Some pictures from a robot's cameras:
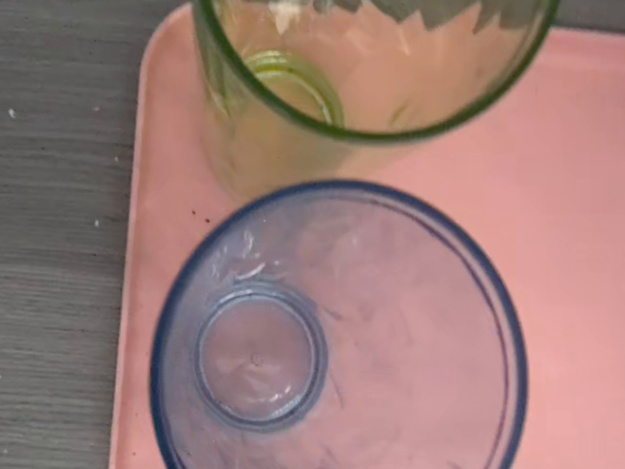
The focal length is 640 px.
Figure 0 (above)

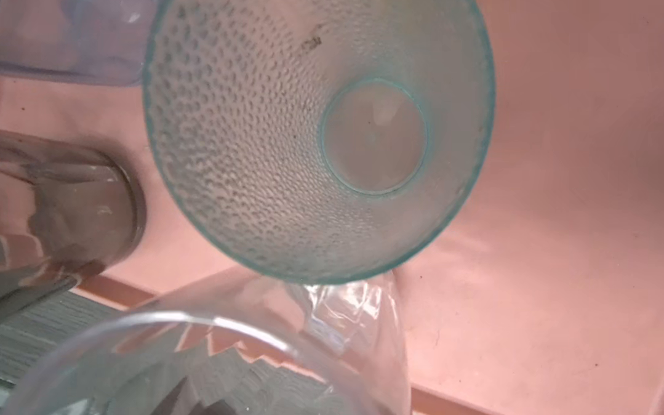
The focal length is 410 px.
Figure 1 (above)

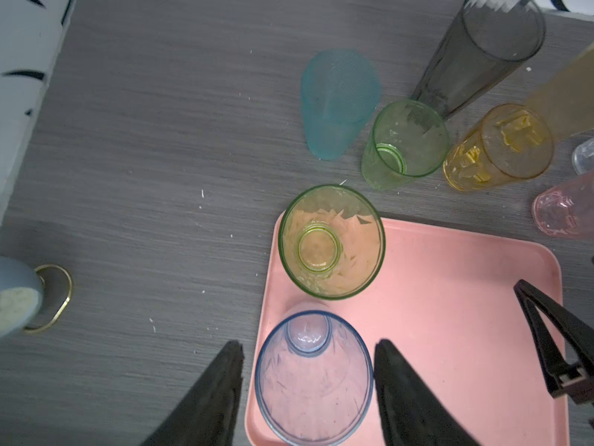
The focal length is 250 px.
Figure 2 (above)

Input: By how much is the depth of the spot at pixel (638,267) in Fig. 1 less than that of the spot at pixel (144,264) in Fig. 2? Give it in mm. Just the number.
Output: 146
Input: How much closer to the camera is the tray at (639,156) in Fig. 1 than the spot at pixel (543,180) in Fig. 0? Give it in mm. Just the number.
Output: 142
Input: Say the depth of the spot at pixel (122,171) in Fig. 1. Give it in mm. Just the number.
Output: 234
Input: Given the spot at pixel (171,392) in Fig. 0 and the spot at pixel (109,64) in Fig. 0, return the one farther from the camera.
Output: spot at pixel (109,64) in Fig. 0
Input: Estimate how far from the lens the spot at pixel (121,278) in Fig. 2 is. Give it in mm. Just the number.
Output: 325
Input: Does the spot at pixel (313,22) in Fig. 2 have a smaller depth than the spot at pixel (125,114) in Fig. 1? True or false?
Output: false
